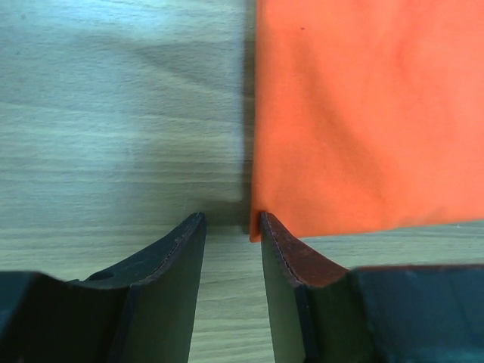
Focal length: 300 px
whats the distance gripper tips -> the orange cloth at [370, 85]
I need it in meters. Answer in JSON. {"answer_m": 0.088}
